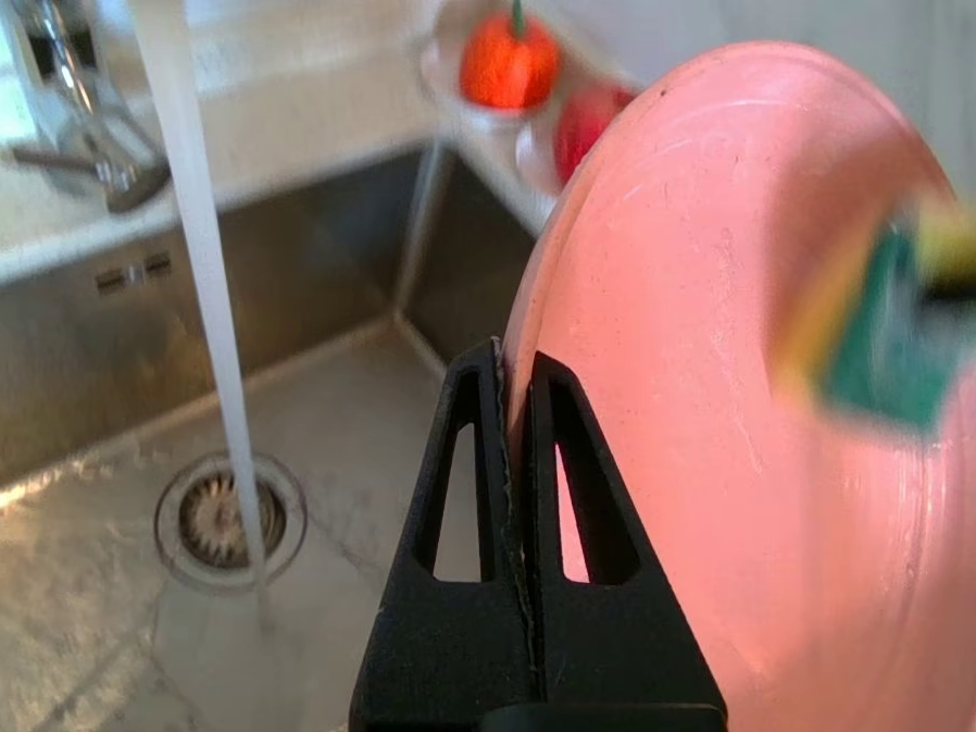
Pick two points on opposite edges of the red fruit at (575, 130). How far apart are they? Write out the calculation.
Actual span: about 6.9 cm
Endpoints: (554, 157), (611, 85)
Span in the image = sqrt((611 - 554)^2 + (157 - 85)^2) = 92 px
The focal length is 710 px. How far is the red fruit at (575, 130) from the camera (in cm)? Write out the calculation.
Depth = focal length * actual span / span in the image = 710 * 6.9 / 92 = 53.2 cm
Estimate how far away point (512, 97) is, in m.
0.544
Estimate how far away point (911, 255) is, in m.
0.191
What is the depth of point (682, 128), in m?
0.168
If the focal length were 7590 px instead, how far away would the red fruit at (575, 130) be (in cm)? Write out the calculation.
Depth = focal length * actual span / span in the image = 7590 * 6.9 / 92 = 569.2 cm
